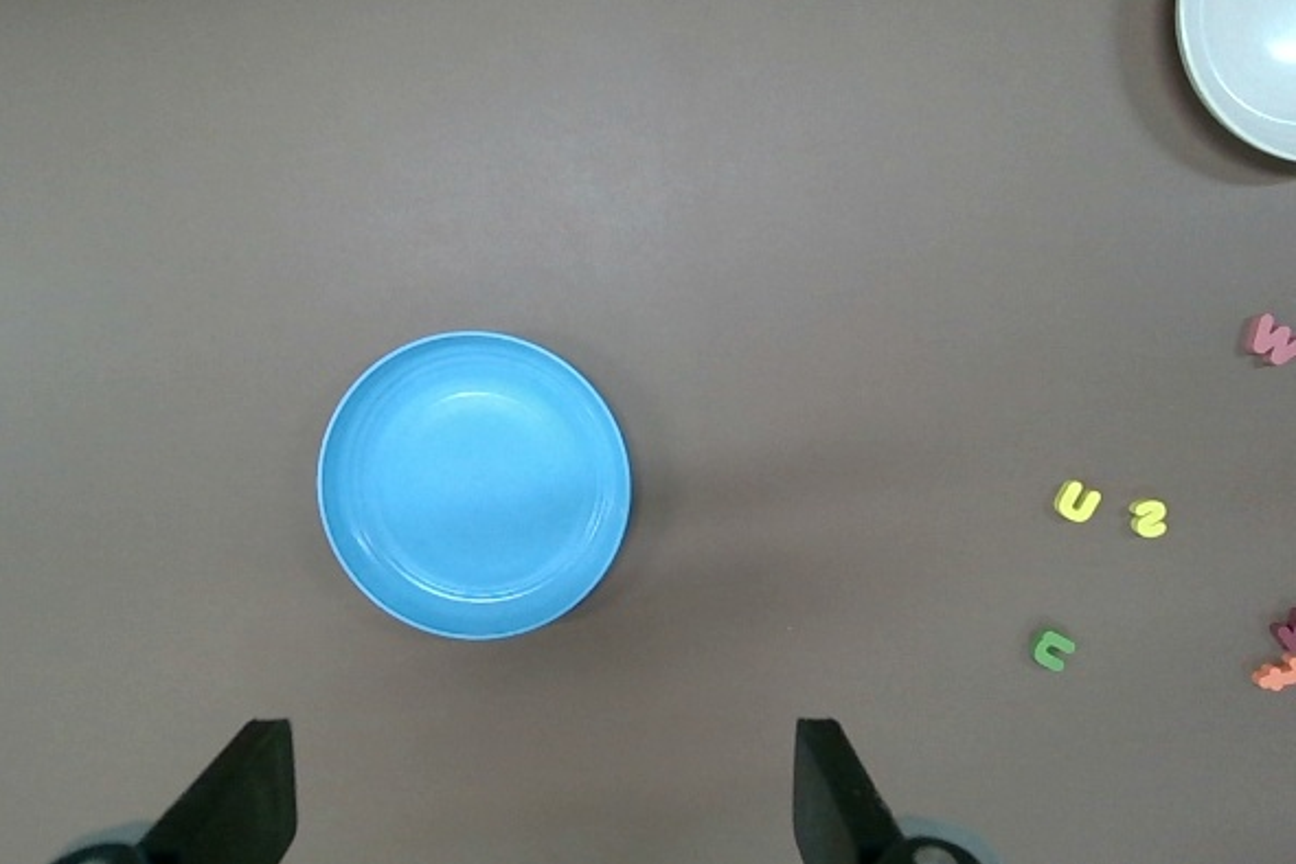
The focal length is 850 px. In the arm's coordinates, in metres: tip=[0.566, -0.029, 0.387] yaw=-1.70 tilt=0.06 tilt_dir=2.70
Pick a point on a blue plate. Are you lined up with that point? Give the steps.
Blue plate: at (474, 483)
Going straight down, the gripper lands at: (595, 428)
Error right in the image ≈ -0.080 m
Error up in the image ≈ -0.037 m
Image right, in the arm's axes = (cos(yaw), sin(yaw)) = (cos(-1.70), sin(-1.70)) = (-0.129, -0.992)
Image up, in the arm's axes = (-sin(yaw), cos(yaw)) = (0.992, -0.129)
Move = error right · image right + error up · image up = -0.080 · (-0.129, -0.992) + (-0.037) · (0.992, -0.129) = (-0.026, 0.084) m
Target = tip + move = (0.566, -0.029) + (-0.026, 0.084) = (0.540, 0.055) m
Length of the move = √((-0.026)² + 0.084²) = 0.088 m
Lined up (within 0.02 m)? 0.088 ≥ 0.02, so no
